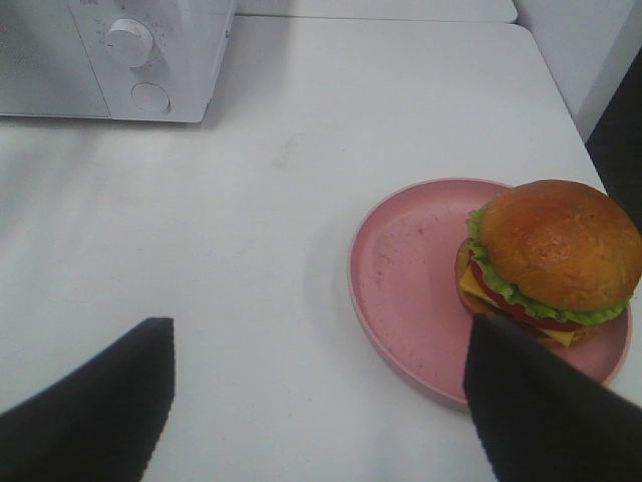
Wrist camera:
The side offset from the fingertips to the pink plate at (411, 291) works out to 7.7 centimeters to the right.
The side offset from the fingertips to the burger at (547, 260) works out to 14.1 centimeters to the right.
